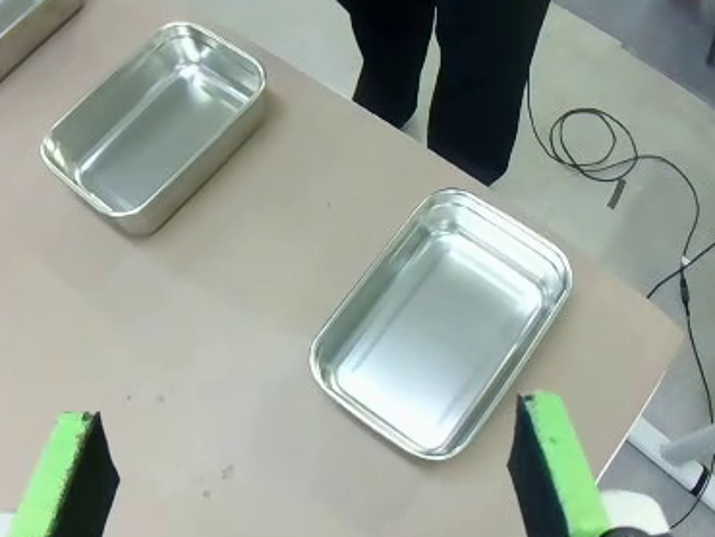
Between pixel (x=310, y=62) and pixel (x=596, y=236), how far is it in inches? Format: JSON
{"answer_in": 33.4}
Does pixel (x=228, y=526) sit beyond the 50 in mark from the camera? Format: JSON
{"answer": false}
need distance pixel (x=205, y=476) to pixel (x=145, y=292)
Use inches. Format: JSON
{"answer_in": 6.2}
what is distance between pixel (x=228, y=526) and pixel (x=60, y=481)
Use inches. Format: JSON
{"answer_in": 15.6}
